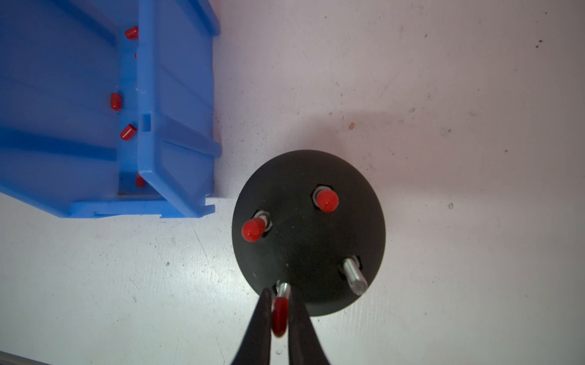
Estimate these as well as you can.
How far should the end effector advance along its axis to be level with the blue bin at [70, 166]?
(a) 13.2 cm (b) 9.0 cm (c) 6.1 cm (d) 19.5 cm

(a)

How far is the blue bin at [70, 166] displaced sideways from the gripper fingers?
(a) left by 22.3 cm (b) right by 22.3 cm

(a)

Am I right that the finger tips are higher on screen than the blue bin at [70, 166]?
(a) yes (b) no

(b)

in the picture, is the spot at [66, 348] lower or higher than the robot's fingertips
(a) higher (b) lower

(b)

